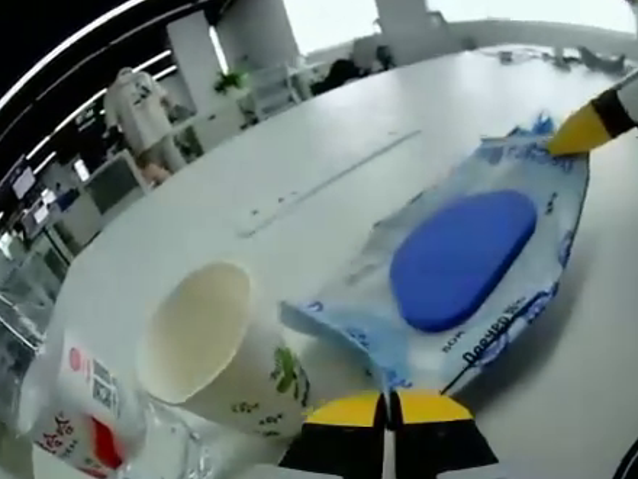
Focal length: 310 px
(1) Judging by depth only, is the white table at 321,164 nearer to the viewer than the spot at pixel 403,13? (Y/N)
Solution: Y
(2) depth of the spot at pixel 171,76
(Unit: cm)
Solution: The camera is 448.2 centimeters from the spot at pixel 171,76.
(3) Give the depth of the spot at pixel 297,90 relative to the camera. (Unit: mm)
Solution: Somewhere near 2946 millimeters.
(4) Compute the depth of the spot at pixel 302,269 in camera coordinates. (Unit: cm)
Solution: That's 25.6 centimeters.
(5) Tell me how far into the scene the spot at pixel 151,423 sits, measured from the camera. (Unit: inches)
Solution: The depth is 4.6 inches.
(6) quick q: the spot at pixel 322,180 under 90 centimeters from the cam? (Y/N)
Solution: Y
